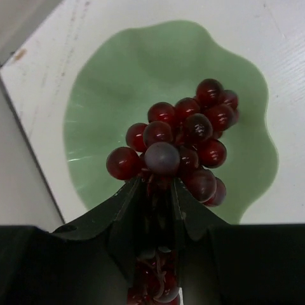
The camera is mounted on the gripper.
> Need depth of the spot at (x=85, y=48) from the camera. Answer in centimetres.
33.3
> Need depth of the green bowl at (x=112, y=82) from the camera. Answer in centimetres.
27.3
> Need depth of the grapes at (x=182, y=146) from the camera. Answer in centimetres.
15.1
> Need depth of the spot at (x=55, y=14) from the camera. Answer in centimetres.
34.9
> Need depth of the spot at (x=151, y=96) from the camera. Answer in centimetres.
28.1
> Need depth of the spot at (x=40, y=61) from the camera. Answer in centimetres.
36.9
